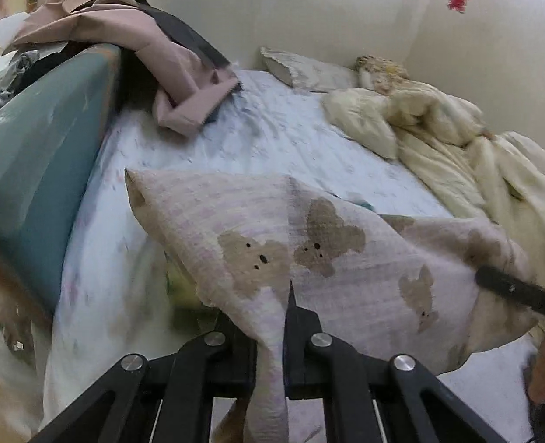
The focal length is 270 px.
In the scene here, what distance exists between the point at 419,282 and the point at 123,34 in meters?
0.717

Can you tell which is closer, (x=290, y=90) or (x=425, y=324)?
(x=425, y=324)

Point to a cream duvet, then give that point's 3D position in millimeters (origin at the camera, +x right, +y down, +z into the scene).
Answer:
[439, 131], at (594, -317, 786)

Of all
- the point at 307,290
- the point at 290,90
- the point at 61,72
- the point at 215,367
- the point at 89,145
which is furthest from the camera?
the point at 290,90

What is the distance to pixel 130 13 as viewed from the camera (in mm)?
464

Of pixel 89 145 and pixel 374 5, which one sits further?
pixel 374 5

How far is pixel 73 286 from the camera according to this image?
0.828 feet

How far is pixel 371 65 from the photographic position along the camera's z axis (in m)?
1.143

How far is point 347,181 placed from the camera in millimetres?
627

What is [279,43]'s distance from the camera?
1.183 metres

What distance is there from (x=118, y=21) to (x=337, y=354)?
28.82 inches

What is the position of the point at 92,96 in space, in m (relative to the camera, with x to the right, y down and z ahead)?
(-0.286, -0.199, 0.326)

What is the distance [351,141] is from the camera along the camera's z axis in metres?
0.812

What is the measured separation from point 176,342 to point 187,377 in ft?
0.821

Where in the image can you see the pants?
(308,240)

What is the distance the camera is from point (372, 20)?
3.812 feet

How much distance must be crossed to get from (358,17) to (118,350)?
5.575ft

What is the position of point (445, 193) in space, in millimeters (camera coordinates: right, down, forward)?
(532, -86, 707)

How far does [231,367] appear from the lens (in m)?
0.072
